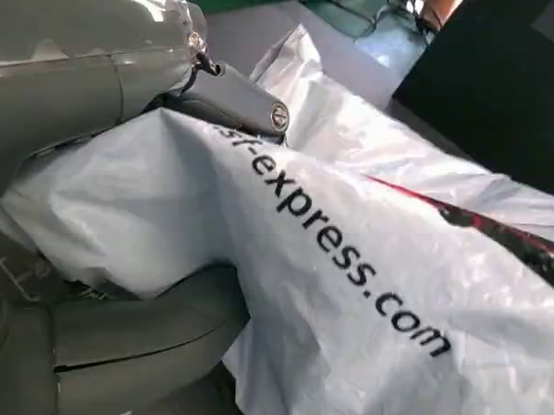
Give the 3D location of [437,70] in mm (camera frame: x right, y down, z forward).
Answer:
(111, -95, 275)

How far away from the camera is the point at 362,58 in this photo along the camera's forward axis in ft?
1.10

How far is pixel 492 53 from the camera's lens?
25.3cm

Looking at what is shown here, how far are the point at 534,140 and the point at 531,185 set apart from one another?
0.03 metres

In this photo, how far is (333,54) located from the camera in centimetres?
32.0

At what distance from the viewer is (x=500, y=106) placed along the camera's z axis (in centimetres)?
26.1

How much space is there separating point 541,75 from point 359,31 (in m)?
0.24

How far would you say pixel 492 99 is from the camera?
0.26 meters

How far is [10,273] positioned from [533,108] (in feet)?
0.96

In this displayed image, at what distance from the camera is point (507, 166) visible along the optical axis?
27.1 centimetres

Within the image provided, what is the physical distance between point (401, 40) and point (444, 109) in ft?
0.74

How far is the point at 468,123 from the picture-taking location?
0.907 ft

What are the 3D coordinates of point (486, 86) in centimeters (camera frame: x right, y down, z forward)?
(13.7, -8.0, 26.1)

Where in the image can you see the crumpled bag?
(373, 259)

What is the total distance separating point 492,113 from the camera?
0.870 ft
